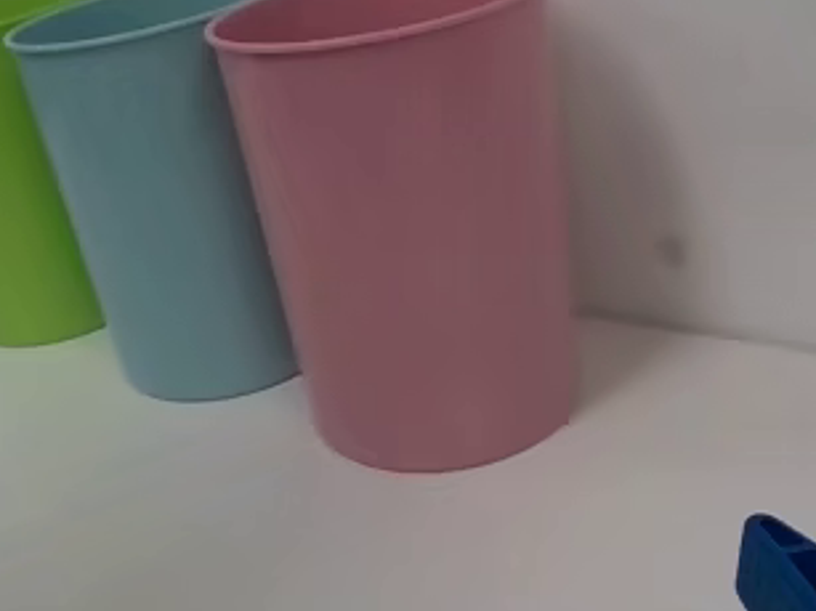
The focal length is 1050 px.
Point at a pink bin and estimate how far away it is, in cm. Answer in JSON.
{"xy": [408, 176], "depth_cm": 45.1}
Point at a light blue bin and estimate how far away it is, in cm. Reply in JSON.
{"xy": [142, 139], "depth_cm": 54.9}
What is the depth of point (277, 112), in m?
0.453
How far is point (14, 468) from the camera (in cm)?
59.3
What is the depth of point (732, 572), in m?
0.423
